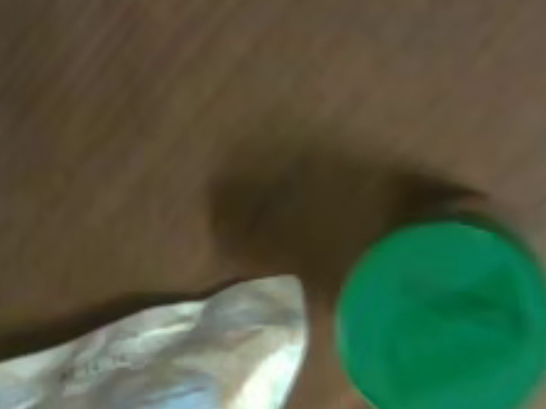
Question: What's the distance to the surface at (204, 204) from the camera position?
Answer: 33.5cm

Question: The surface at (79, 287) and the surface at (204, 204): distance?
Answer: 6.6cm

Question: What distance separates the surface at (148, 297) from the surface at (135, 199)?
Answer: 4.1cm

